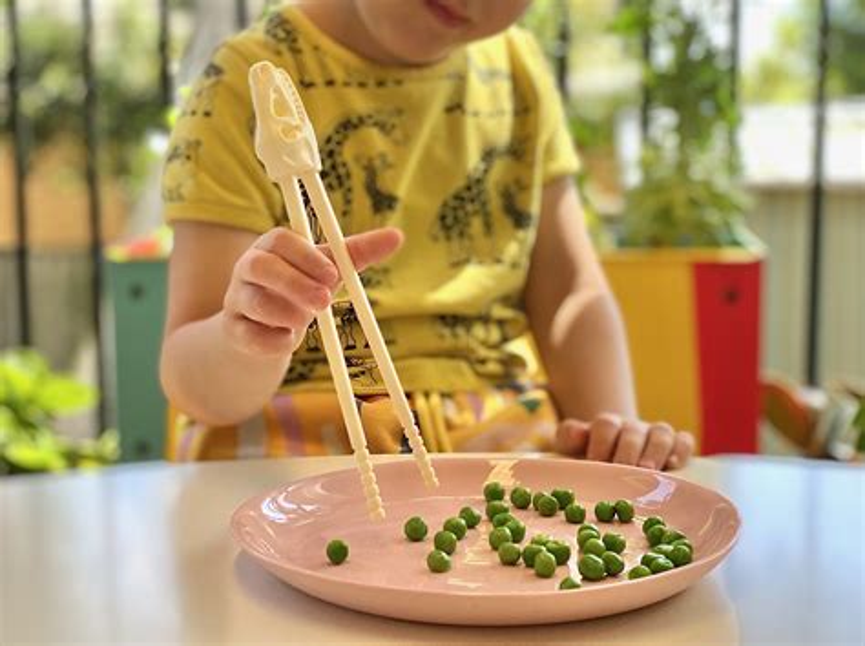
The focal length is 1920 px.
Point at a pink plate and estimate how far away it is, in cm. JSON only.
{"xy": [477, 566], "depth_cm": 87.4}
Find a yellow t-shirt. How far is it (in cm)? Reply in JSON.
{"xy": [404, 179], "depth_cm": 122.3}
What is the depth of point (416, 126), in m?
1.251
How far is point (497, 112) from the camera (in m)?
1.322
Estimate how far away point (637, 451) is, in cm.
106.0
